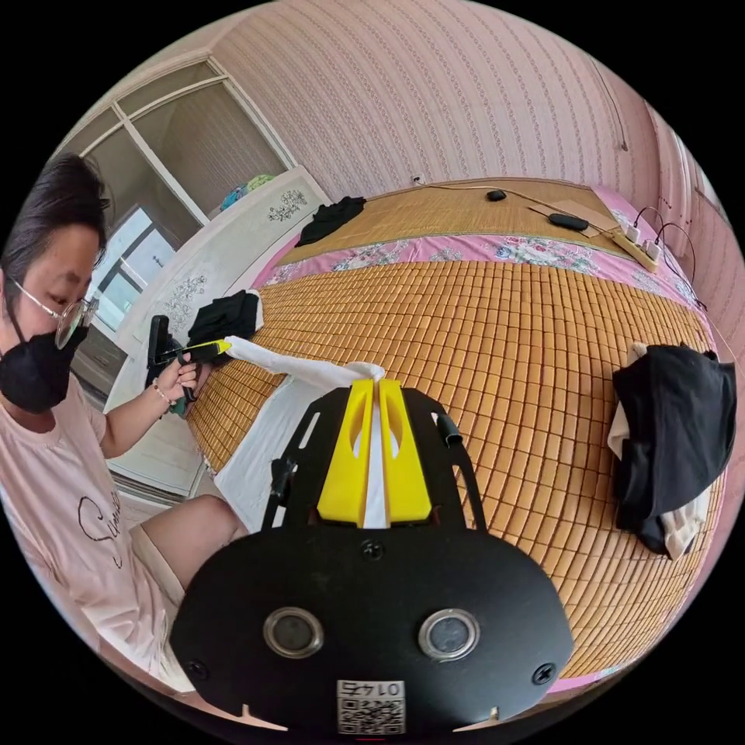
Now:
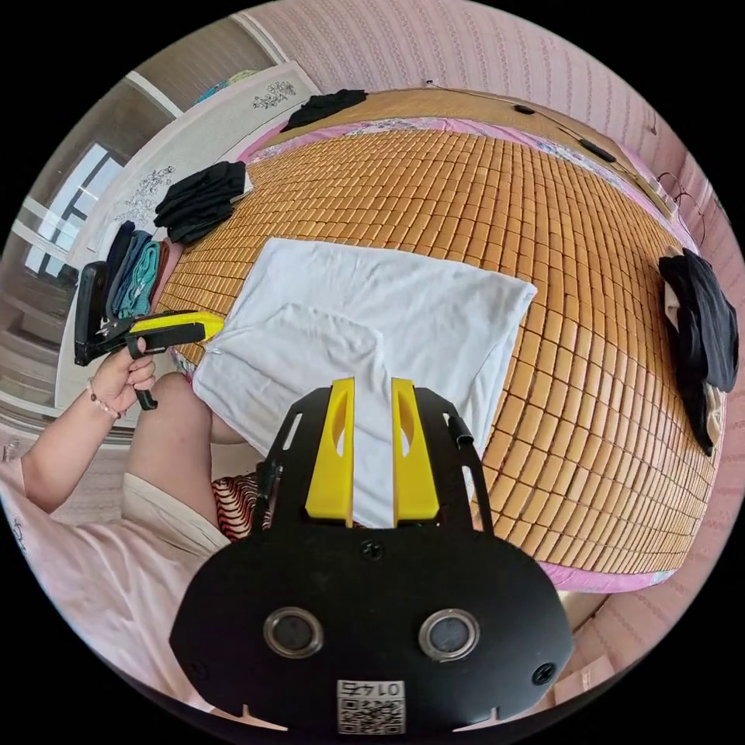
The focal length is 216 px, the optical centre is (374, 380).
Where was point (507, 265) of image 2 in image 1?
hidden
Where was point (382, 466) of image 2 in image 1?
hidden
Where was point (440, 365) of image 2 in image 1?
hidden
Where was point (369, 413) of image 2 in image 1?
hidden
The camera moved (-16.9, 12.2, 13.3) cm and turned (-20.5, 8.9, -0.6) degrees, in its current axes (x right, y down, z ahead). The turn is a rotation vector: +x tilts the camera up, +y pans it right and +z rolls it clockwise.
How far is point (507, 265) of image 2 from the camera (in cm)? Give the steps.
Match in image 1: hidden, so can't triangulate
Depth by eye: about 23.7 cm
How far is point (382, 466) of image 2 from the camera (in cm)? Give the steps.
Match in image 1: hidden, so can't triangulate
Depth by eye: about 22.6 cm
